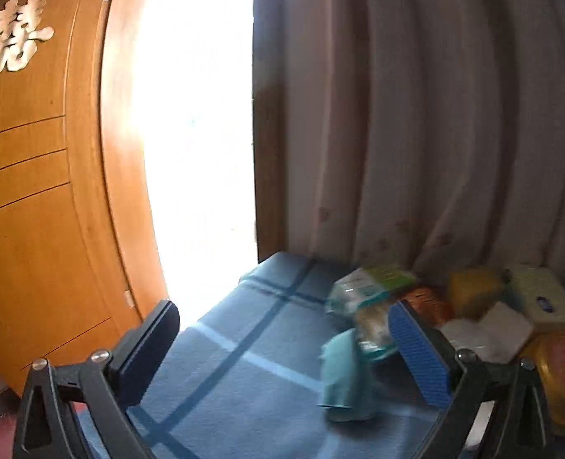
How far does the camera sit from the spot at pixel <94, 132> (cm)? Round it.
69 centimetres
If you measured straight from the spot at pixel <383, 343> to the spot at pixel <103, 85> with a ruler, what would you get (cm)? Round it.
111 centimetres
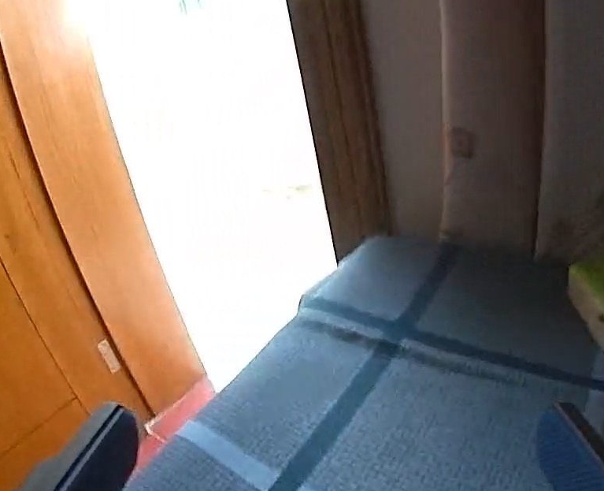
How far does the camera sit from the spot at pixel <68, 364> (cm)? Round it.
98 centimetres
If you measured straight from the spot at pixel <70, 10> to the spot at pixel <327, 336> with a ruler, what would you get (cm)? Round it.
97 centimetres
